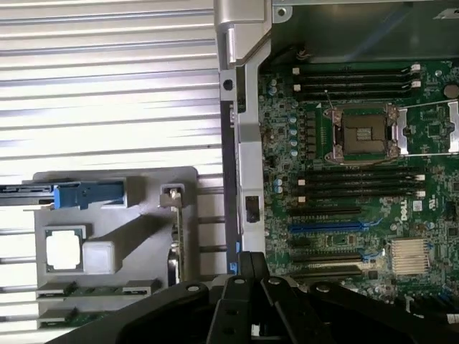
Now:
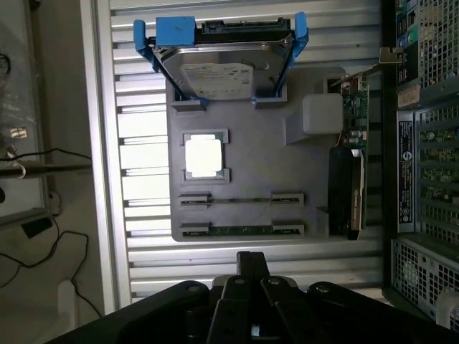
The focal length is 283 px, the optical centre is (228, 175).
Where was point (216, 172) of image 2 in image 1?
[76, 265]
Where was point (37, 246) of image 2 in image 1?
out of view
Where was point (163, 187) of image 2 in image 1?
[32, 275]
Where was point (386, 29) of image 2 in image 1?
[226, 138]
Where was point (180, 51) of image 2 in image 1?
out of view
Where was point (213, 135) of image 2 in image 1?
[72, 232]
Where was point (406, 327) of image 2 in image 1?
on the gripper
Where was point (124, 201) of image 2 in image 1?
out of view
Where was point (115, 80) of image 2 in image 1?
out of view
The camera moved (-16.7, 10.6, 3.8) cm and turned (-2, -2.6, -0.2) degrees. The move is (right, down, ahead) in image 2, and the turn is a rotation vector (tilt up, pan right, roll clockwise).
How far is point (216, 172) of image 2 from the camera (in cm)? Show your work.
In image 1: (76, 265)
Lens distortion: small
With the camera's turn undone = (76, 265) rotated by (2, 2.6, 0.2) degrees = (93, 252)
Disparity in x = 93 - 216 = -123 px
Pixels from centre = 93 - 228 = -135 px
Depth = (focal length * move right - pixels from centre * move ahead) / disparity = (283 * (-16.7) - (-135) * 3.8) / (-123) = (-4726.1 - (-513)) / (-123) = -4213.1 / (-123) = 34.3 cm
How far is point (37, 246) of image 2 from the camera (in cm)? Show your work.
In image 1: out of view, so can't triangulate
Estimated depth ≈ 125.5 cm
